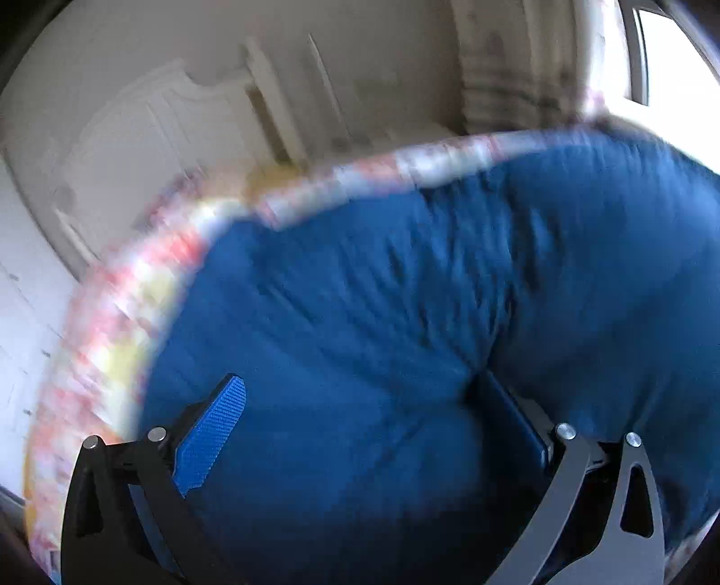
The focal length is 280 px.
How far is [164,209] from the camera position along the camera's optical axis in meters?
0.693

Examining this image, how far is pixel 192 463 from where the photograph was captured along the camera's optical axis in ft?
0.201

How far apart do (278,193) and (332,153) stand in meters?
0.613

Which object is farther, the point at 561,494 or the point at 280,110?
the point at 280,110

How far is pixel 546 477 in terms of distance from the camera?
0.052 m

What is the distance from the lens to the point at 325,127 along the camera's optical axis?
35.99 inches

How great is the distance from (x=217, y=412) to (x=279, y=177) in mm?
934

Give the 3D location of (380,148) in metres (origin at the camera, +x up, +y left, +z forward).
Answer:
(0.479, -0.058, 0.799)

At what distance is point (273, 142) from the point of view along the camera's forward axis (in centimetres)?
91.4

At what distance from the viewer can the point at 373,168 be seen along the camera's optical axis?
0.365 metres

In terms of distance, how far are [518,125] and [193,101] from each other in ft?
3.744

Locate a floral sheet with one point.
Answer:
(112, 324)

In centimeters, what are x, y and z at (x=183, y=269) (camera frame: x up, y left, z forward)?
(3.9, 24.5, 32.3)

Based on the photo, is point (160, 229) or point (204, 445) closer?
point (204, 445)

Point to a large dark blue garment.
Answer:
[405,315]

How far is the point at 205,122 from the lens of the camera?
0.791 meters

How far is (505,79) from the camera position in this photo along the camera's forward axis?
537 millimetres

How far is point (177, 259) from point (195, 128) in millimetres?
864

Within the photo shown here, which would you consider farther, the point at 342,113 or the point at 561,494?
the point at 342,113
